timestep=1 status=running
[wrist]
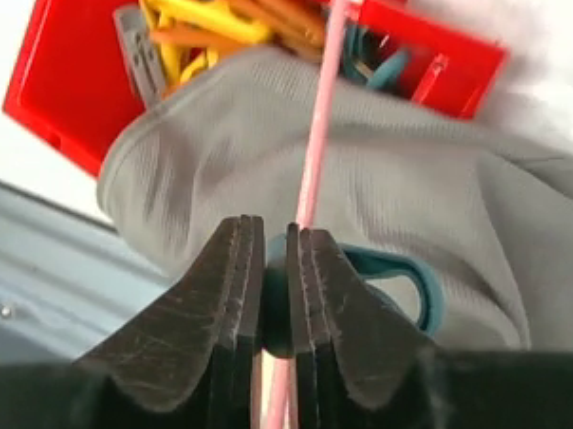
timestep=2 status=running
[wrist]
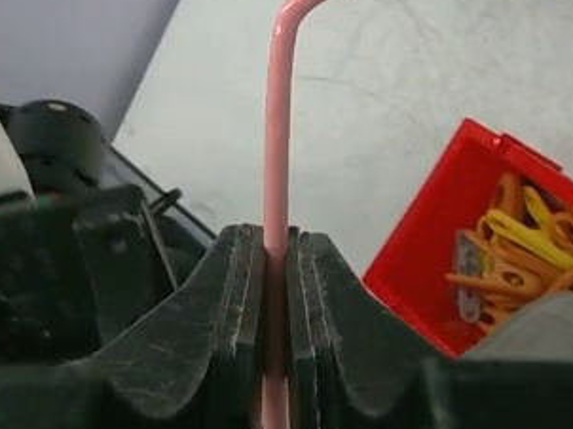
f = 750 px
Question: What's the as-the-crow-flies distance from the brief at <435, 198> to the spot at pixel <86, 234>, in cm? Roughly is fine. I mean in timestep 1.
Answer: 24

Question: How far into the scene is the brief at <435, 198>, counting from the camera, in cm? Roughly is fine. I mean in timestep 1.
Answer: 25

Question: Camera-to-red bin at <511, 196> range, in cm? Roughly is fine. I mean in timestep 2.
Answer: 45

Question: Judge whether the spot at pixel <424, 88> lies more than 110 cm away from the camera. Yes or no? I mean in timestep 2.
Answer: No

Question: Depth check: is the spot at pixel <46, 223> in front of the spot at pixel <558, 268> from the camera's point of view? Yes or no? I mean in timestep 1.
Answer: No

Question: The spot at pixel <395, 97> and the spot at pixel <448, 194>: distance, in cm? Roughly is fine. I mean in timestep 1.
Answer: 5

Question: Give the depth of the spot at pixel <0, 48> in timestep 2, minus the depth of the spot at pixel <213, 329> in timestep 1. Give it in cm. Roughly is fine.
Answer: 68

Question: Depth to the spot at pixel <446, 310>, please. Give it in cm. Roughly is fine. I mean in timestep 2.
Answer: 47

